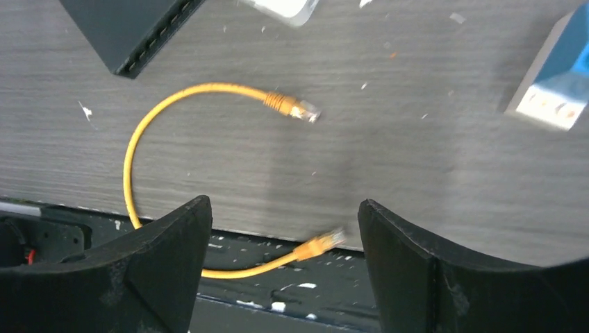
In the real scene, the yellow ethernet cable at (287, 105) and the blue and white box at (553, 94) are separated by 7 in, point to point.
